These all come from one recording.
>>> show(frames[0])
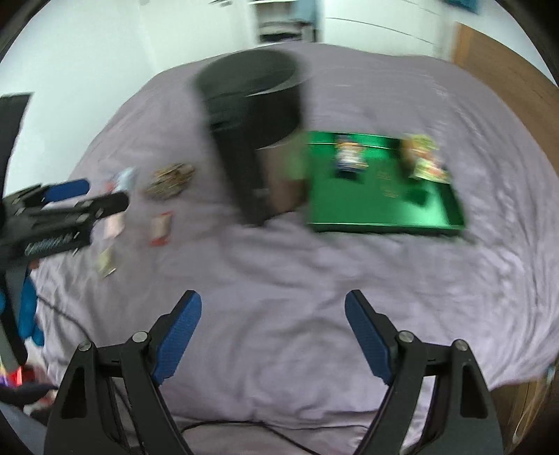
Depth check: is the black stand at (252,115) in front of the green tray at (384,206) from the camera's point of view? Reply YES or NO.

YES

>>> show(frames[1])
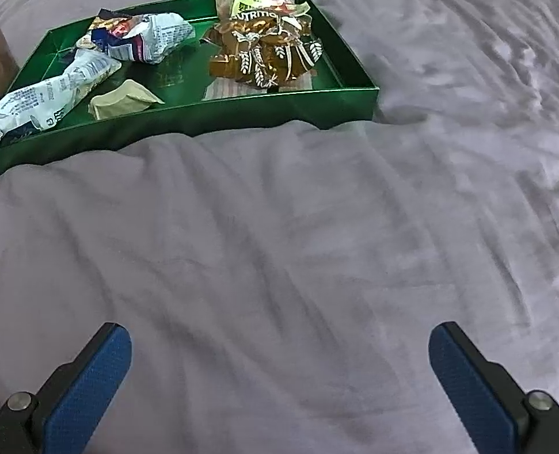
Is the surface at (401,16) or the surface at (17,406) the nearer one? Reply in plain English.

I'd say the surface at (17,406).

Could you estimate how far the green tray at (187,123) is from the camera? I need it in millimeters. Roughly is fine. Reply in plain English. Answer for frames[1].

It's 208 mm away.

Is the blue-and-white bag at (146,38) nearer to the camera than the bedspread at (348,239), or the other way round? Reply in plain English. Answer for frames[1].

That's the bedspread.

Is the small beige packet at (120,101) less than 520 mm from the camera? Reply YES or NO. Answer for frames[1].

YES

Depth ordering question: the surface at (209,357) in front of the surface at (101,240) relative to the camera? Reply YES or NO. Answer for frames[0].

YES

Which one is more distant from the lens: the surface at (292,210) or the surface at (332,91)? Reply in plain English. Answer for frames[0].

The surface at (332,91) is further.

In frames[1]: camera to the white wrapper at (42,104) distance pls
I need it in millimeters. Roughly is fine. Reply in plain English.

About 214 mm.

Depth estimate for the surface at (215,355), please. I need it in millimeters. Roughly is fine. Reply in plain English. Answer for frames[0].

I'd estimate 223 mm.

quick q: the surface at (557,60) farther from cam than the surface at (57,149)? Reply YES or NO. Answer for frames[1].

YES

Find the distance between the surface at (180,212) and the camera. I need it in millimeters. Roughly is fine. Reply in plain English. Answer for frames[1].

165 mm or so.

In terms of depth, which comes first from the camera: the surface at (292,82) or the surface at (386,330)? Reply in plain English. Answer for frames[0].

The surface at (386,330) is the nearer one.

